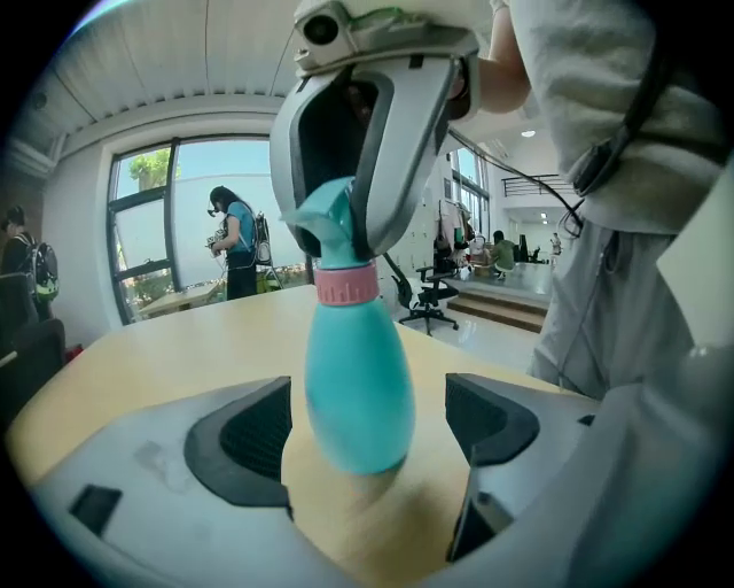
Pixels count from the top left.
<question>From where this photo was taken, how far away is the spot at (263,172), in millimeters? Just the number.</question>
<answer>1744</answer>
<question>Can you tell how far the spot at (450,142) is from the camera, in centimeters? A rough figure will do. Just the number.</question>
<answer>218</answer>
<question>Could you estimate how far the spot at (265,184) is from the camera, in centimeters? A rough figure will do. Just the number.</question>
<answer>180</answer>
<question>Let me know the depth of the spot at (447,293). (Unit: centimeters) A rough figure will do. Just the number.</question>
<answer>186</answer>
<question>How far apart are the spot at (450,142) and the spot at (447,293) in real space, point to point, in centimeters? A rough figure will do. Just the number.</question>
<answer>256</answer>
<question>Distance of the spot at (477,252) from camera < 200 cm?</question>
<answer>No.</answer>
